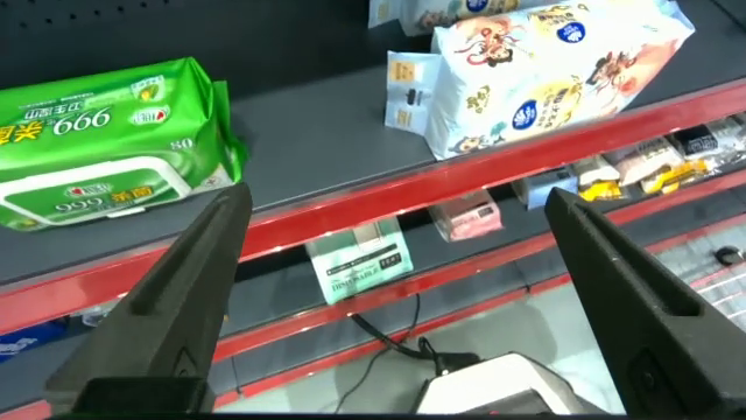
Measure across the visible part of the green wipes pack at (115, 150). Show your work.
Physical size: about 11.3 cm
Edges: (102, 73), (127, 213)
Size in pixels = sqrt((127 - 102)^2 + (213 - 73)^2) = 142 px
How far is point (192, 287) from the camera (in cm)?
8.5
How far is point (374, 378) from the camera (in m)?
1.165
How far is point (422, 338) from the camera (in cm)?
115.4
